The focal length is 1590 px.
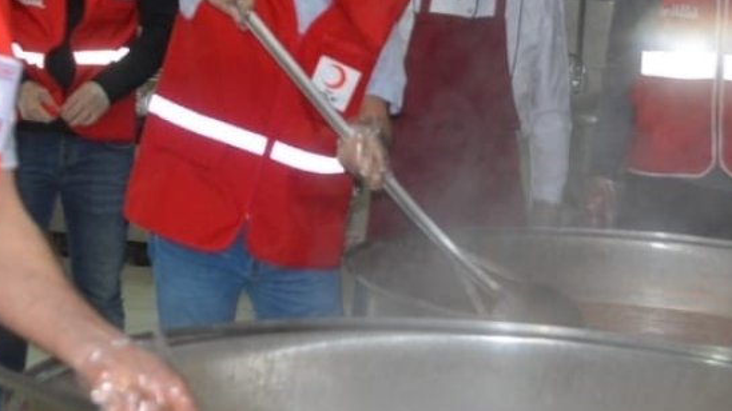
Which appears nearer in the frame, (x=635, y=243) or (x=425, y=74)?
(x=635, y=243)

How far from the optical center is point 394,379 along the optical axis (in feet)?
6.72

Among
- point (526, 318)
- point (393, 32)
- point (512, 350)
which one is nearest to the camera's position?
point (512, 350)

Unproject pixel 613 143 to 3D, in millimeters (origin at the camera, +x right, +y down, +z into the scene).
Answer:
(513, -129, 3285)

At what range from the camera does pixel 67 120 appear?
3298 mm

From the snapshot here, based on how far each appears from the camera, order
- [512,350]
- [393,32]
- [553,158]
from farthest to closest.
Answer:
1. [553,158]
2. [393,32]
3. [512,350]

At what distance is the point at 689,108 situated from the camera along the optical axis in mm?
3175

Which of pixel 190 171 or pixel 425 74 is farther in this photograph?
pixel 425 74

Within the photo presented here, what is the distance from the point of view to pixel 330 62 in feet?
9.23

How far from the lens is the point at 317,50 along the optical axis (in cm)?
281

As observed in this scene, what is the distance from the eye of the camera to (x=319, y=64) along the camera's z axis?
9.23 ft

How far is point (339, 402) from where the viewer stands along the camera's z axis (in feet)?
6.71

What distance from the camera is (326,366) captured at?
6.66 feet

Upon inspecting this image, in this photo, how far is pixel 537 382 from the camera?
2.04m

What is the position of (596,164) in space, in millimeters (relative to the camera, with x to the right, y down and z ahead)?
(477, -84, 3285)

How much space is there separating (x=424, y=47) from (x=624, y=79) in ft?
1.80

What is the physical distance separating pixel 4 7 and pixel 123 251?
1.92 m

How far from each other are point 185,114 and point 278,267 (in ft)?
1.04

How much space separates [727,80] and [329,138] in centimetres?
86

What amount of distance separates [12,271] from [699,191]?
190 centimetres

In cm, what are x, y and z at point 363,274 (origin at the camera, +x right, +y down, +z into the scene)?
(0, 11, 248)

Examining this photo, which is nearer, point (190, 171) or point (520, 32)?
point (190, 171)

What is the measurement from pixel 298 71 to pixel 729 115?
3.44ft
